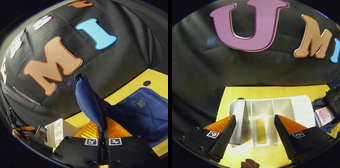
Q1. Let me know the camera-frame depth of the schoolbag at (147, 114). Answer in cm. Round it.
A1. 15

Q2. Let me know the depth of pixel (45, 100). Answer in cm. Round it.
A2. 54

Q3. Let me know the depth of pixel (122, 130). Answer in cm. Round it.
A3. 7

